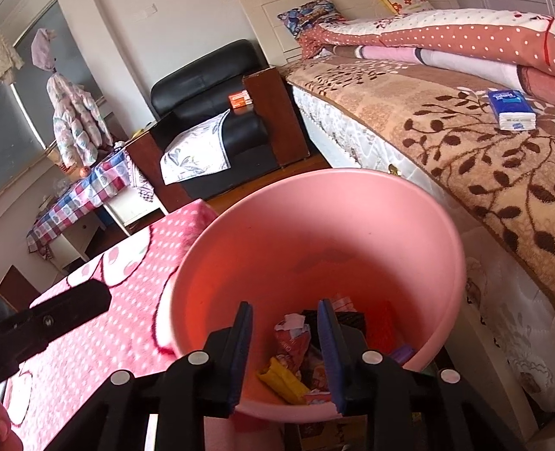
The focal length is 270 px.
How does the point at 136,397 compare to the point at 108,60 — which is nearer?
the point at 136,397

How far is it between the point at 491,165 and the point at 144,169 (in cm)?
151.3

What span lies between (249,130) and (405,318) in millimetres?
1199

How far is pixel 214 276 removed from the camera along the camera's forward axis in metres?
0.252

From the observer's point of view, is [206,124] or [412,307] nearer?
[412,307]

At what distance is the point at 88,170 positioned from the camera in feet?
4.493

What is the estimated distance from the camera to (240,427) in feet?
0.589

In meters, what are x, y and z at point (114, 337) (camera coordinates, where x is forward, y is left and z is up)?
(0.241, 0.187, -0.125)

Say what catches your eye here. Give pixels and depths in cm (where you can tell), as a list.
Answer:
- pink plastic bin (368, 223): 26.8 cm
- blue tissue pack (510, 109)

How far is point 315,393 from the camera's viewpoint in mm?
257

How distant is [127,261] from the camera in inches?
13.62

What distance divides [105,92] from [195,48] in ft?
2.529

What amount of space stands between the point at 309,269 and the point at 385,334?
0.129 m

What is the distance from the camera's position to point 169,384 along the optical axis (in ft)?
0.201

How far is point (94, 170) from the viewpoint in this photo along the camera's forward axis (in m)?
1.317

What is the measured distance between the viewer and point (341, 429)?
0.256 meters

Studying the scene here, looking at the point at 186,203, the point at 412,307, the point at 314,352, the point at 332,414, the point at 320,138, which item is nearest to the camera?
the point at 332,414

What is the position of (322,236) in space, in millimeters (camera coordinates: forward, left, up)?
(303, -52, -12)
